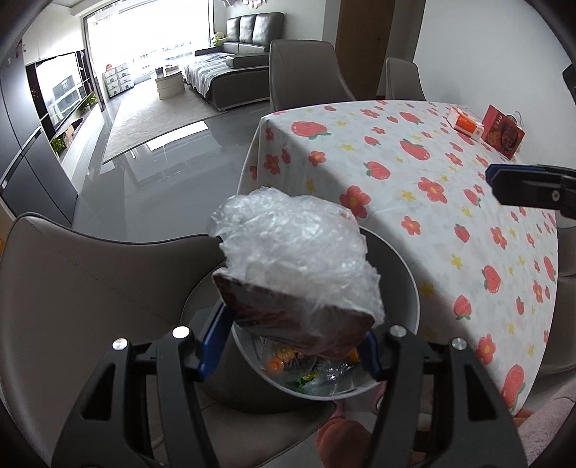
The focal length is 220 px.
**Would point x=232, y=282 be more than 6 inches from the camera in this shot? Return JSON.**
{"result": false}

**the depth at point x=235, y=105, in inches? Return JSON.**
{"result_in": 80.6}

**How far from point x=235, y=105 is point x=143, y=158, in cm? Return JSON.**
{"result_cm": 112.4}

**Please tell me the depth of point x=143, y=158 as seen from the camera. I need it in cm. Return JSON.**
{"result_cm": 159.5}

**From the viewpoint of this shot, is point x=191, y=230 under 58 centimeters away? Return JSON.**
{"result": false}

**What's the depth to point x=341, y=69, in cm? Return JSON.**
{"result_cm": 197.2}

